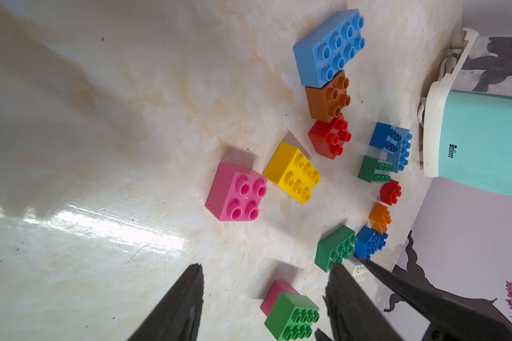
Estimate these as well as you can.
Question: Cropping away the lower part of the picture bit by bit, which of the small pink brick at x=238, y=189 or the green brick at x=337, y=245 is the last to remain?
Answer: The small pink brick

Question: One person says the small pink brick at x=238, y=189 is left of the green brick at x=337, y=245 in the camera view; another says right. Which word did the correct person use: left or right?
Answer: Left

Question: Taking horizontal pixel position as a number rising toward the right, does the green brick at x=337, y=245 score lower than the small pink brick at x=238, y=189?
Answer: No

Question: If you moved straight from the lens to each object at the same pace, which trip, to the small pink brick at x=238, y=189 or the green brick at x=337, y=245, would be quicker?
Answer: The small pink brick

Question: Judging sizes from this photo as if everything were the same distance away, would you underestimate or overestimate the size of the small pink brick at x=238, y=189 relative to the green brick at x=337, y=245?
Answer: Overestimate

